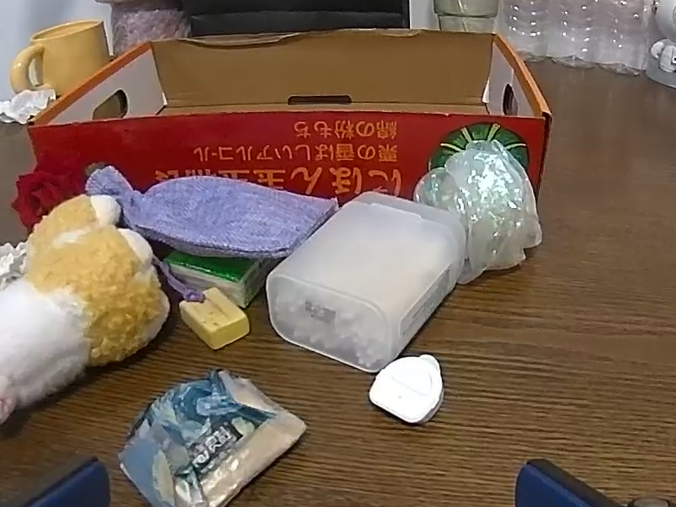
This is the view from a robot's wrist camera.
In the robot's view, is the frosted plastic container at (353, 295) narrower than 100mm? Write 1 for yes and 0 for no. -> 1
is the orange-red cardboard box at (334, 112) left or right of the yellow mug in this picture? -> right
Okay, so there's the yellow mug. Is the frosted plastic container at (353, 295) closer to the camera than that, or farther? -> closer
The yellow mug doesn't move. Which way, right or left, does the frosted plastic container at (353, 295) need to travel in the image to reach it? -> left
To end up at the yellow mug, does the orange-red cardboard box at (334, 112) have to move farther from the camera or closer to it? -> farther
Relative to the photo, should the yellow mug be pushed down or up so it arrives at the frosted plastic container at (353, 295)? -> down
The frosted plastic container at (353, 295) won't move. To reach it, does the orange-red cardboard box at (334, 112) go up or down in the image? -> down
